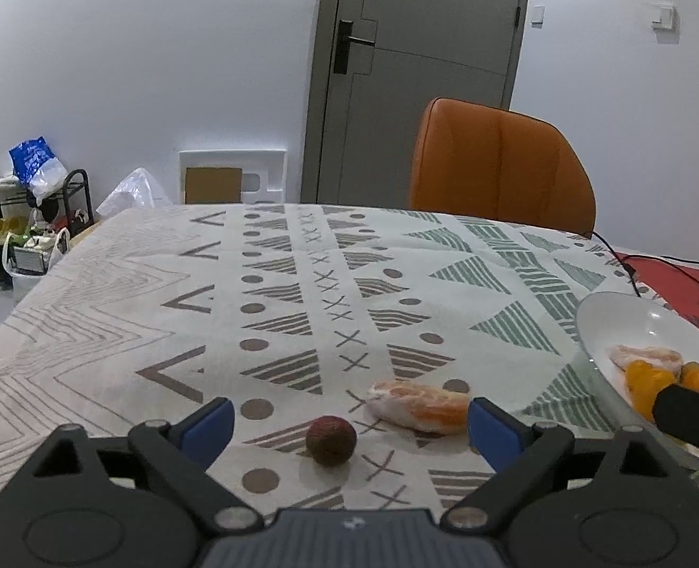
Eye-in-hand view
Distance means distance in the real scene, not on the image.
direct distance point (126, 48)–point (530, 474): 1.82 m
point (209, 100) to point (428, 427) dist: 1.60 m
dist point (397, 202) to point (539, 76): 0.86 m
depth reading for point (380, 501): 0.17 m
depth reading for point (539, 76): 1.33 m
